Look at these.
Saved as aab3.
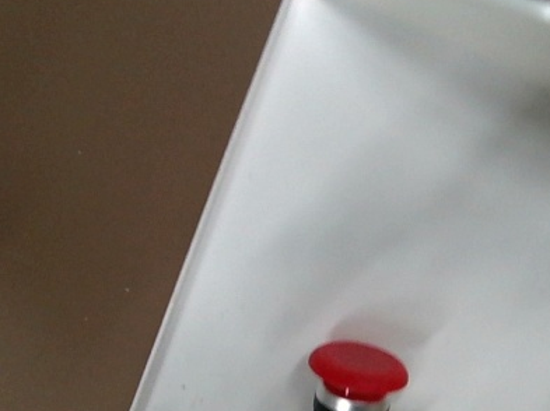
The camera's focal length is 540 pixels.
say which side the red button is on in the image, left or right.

right

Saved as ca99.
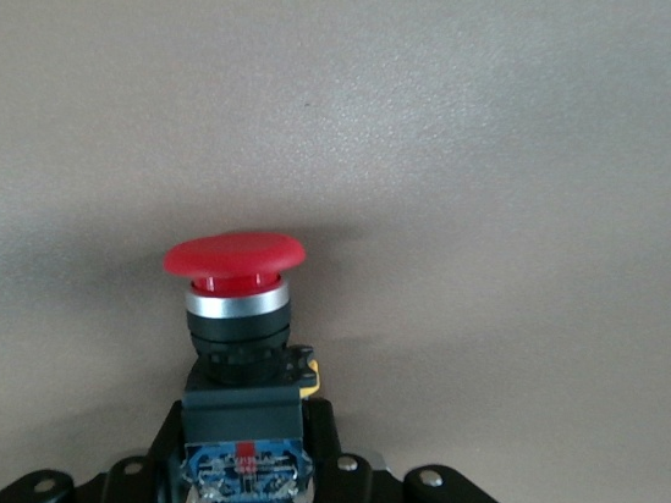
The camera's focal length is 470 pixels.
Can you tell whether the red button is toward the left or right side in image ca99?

left

